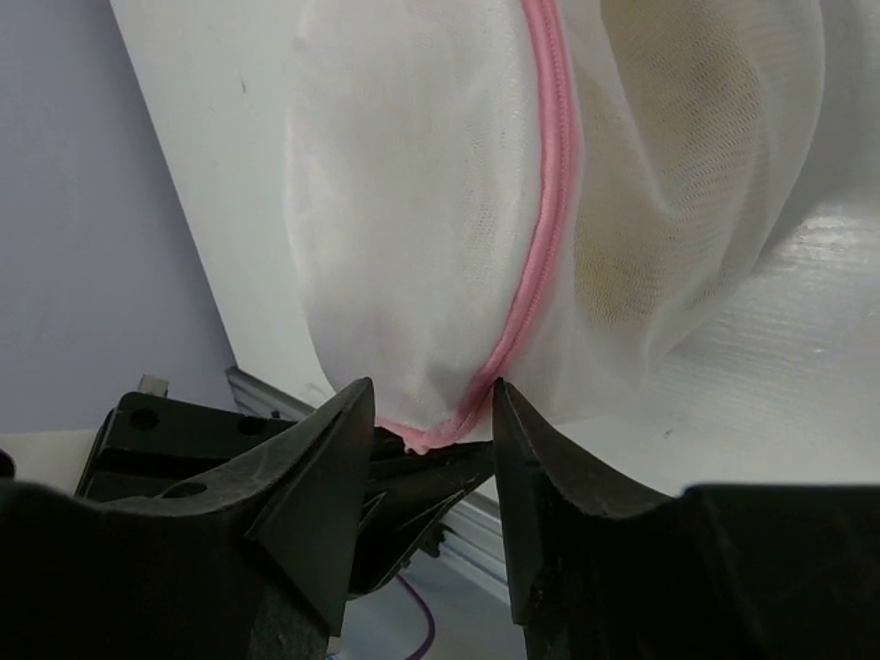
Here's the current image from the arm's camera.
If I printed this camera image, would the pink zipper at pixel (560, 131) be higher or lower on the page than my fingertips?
higher
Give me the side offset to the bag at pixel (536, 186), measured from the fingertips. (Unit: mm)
24mm to the right
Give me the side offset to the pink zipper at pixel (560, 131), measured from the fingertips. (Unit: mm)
28mm to the right
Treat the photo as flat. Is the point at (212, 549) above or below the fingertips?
below
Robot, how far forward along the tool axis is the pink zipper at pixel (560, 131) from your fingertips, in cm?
2.2cm
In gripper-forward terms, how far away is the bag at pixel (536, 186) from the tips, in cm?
1.7cm
